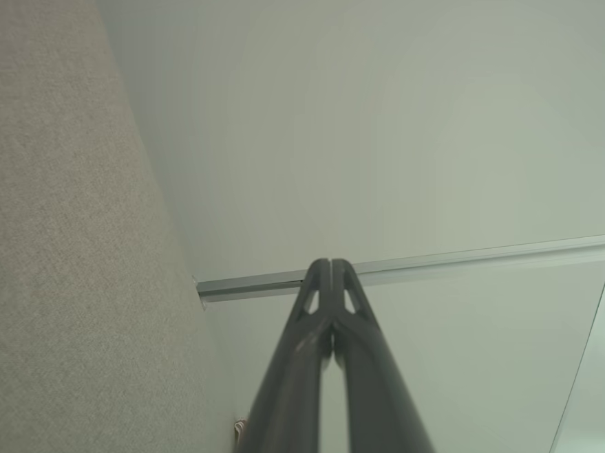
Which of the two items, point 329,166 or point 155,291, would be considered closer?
point 155,291

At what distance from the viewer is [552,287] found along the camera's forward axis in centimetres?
77.1

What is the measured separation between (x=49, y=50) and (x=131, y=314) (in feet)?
0.648

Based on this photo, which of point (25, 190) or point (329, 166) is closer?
point (25, 190)

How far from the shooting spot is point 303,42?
55.6 centimetres

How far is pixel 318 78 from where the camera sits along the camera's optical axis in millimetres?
579

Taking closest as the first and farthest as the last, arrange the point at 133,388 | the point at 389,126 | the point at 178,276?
the point at 133,388
the point at 178,276
the point at 389,126

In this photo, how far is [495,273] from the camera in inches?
29.78

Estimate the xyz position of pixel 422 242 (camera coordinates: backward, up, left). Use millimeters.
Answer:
(-718, -35, -264)

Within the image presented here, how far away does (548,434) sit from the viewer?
101.9cm

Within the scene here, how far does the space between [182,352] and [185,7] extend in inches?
19.73

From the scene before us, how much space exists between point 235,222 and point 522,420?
1.099m

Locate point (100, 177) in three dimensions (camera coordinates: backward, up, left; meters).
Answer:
(-0.277, 0.038, 0.156)

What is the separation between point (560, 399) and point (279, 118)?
117.7cm

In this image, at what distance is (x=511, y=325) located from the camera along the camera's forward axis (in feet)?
2.683

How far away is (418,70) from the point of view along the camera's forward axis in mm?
569

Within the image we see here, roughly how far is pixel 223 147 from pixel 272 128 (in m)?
0.094

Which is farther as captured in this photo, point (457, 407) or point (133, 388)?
point (457, 407)

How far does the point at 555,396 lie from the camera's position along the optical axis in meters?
0.936

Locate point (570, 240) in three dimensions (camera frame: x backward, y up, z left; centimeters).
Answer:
(-70.6, -3.1, -61.7)

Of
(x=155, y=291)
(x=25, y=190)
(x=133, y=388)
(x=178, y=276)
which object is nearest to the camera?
(x=25, y=190)

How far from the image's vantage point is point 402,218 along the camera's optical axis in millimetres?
693

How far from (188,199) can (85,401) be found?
1.585 feet
